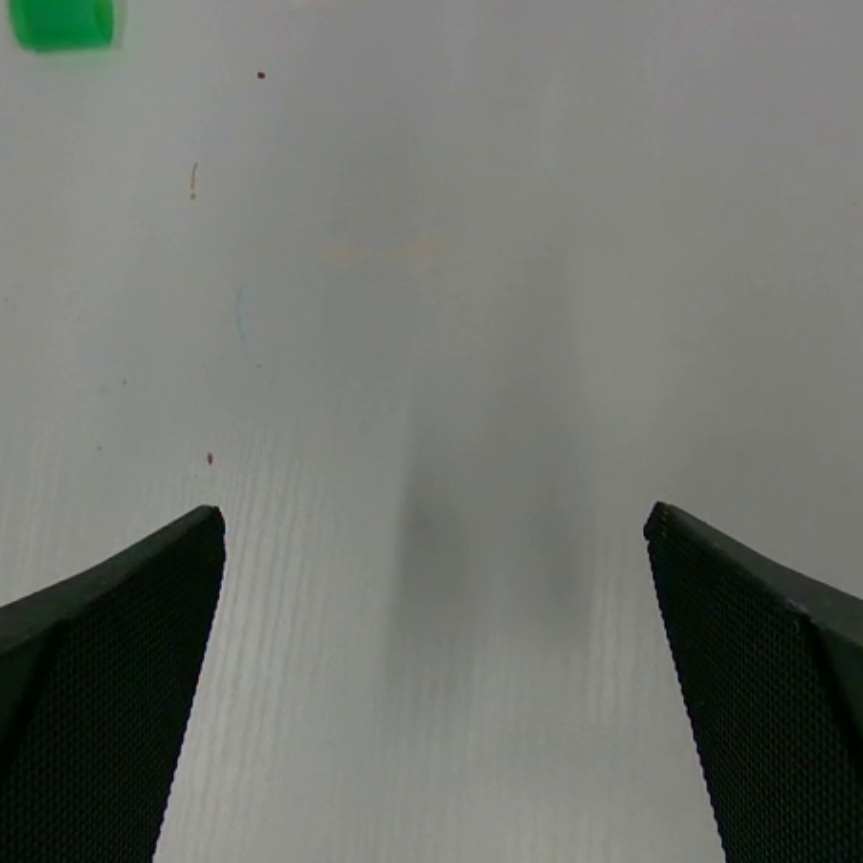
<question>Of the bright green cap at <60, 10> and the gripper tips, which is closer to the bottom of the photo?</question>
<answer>the gripper tips</answer>
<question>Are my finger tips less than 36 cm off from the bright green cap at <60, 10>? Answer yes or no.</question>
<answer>yes</answer>
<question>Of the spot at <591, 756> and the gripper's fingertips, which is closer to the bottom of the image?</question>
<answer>the spot at <591, 756></answer>
